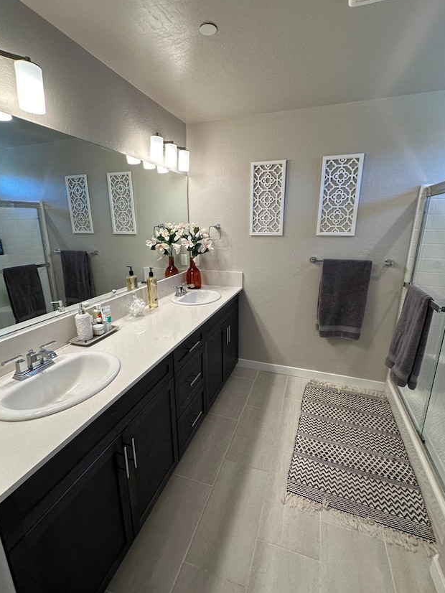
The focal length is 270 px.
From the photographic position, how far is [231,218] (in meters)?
2.47

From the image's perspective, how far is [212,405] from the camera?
215 centimetres

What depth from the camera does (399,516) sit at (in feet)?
4.60

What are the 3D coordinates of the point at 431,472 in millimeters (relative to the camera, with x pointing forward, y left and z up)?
(1484, -1142, -958)

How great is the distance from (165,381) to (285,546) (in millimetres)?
950

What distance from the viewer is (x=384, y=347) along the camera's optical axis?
7.61 feet

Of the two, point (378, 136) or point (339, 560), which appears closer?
point (339, 560)

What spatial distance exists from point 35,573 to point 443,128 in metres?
3.00

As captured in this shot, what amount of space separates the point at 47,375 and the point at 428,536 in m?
1.93

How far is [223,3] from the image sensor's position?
1116mm

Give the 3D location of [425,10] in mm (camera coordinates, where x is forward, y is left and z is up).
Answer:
(1138, -842, 1188)

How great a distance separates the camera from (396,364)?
1.85 metres

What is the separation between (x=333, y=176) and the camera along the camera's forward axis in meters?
2.13

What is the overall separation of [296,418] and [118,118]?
2415 mm

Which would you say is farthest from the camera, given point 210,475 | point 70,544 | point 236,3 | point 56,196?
point 210,475

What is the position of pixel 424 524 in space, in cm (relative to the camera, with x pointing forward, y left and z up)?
(137, -102, -115)

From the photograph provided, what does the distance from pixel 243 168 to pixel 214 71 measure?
807mm

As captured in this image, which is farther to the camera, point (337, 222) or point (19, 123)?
point (337, 222)

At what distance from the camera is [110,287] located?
1786 mm

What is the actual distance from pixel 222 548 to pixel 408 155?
266 cm

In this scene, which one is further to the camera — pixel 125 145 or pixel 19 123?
pixel 125 145

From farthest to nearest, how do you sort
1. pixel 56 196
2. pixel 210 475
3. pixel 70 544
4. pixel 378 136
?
pixel 378 136, pixel 210 475, pixel 56 196, pixel 70 544

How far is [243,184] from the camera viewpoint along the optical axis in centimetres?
236
